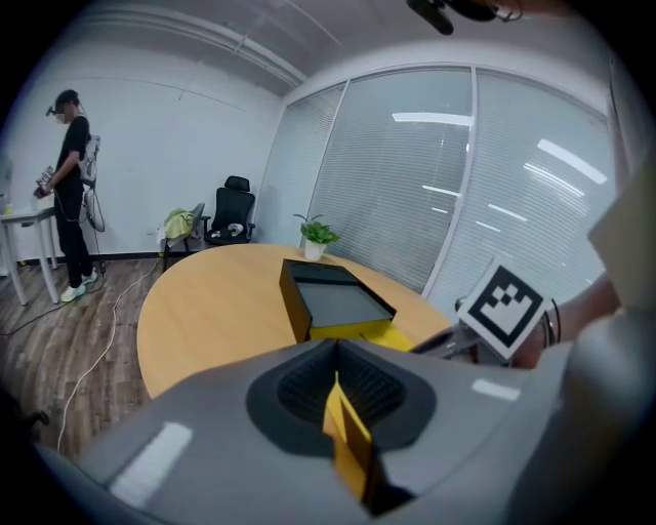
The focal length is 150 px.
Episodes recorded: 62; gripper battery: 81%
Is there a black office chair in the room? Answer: Yes, a black office chair stands near the back wall.
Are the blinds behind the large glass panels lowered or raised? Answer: The blinds are lowered.
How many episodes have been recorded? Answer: 62 episodes
Work out how far the tray at x=374, y=331 is from the camera's viewpoint. [cm] A rough figure will do. Answer: Approx. 32 cm.
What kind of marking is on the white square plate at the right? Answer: It has a black-and-white blocky marker pattern, like a fiducial tag.
